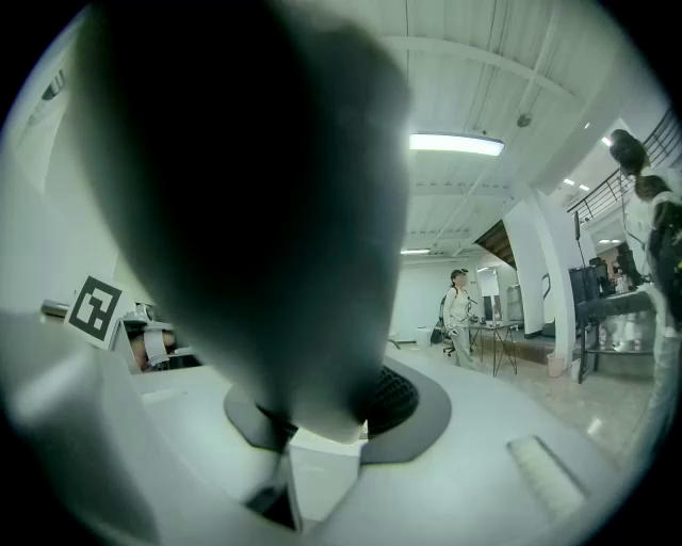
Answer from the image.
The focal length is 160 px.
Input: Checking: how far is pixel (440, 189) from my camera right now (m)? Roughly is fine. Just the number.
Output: 2.15
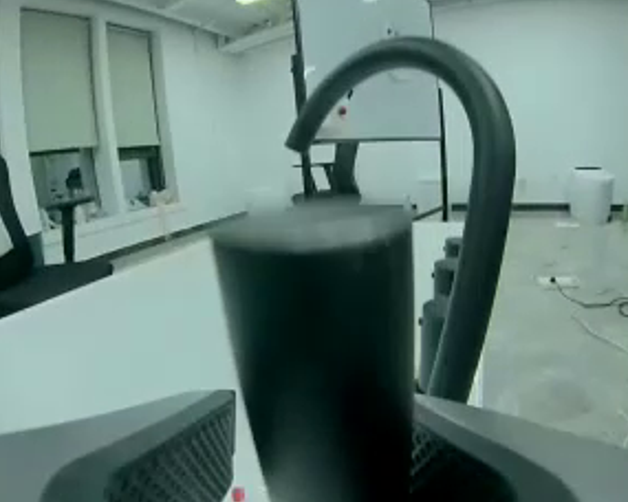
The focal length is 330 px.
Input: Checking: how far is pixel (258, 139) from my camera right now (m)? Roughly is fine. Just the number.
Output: 4.80
